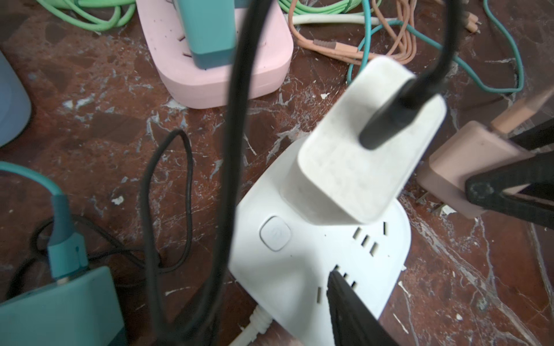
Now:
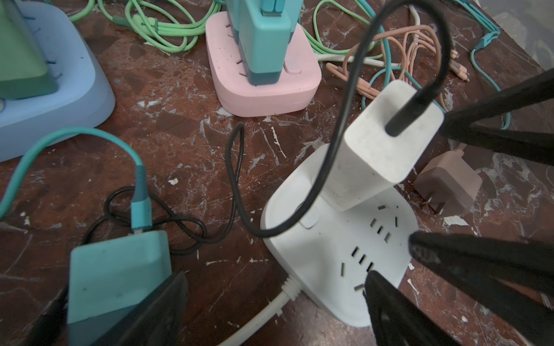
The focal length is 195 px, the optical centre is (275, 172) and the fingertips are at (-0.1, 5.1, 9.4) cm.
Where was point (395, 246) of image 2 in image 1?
[383, 258]
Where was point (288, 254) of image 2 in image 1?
[252, 284]
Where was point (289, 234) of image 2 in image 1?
[253, 260]
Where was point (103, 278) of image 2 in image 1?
out of view
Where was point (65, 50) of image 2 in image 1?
out of view
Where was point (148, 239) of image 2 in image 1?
[73, 290]
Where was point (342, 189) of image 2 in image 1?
[310, 211]
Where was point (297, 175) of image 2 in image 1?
[262, 185]
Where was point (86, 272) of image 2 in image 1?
out of view
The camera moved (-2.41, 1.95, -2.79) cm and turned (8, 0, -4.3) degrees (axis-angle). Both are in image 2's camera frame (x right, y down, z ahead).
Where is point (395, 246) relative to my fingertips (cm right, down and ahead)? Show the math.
Match in image 1: (383, 258)
Lens distortion: small
Corrected for the turn = (383, 258) rotated by (-8, 0, 4.3) degrees = (383, 302)
Shift in y = 302 − 246 = 56 px
Pixels from centre = 302 − 172 = 130 px
Depth = (focal length × move down − pixels from centre × move ahead) ÷ shift = (195 × 1.95 − 130 × (-2.79)) ÷ 56 = (380.25 − (-362.7)) ÷ 56 = 742.95 ÷ 56 = 13.3 cm
Right of the camera ≈ 8.2 cm
Down from the camera ≈ 4.7 cm
Offset = (right, down, depth) − fingertips = (8.2, 4.7, 13.3) − (-0.1, 5.1, 9.4) = (8.3, -0.4, 3.9) cm
Between the fingers? no
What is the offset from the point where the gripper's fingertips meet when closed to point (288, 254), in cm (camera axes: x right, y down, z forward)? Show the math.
Match in image 1: (252, 284)
Lens distortion: small
Corrected for the turn = (252, 284) rotated by (-8, 0, 4.3) degrees = (240, 321)
Shift in y = 321 − 254 = 67 px
Pixels from centre = 321 − 172 = 149 px
Depth = (focal length × move down − pixels from centre × move ahead) ÷ shift = (195 × 1.95 − 149 × (-2.79)) ÷ 67 = (380.25 − (-415.71)) ÷ 67 = 795.96 ÷ 67 = 11.9 cm
Right of the camera ≈ 0.8 cm
Down from the camera ≈ 4.7 cm
Offset = (right, down, depth) − fingertips = (0.8, 4.7, 11.9) − (-0.1, 5.1, 9.4) = (0.9, -0.4, 2.5) cm
Between the fingers? no
